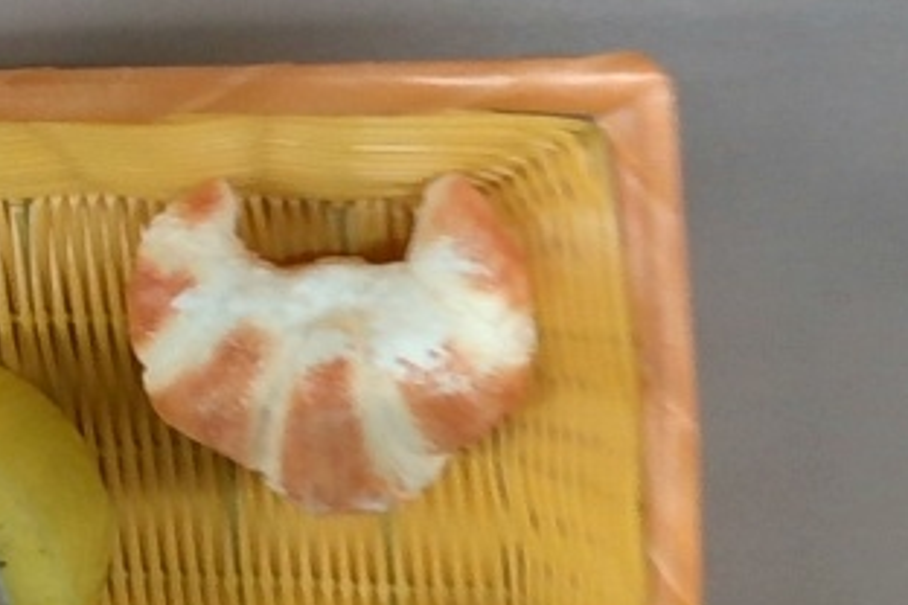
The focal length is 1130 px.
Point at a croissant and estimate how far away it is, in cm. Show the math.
Position in the image: (339, 376)
Edges: (135, 350), (534, 339)
Size in the image = sqrt((534 - 135)**2 + (350 - 339)**2) = 399 px
Actual size ~ 9.5 cm
Distance = focal length * actual size / size in the image = 1130 * 9.5 / 399 = 26.9 cm
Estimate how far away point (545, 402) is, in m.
0.29
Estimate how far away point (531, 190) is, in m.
0.27
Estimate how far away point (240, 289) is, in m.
0.27
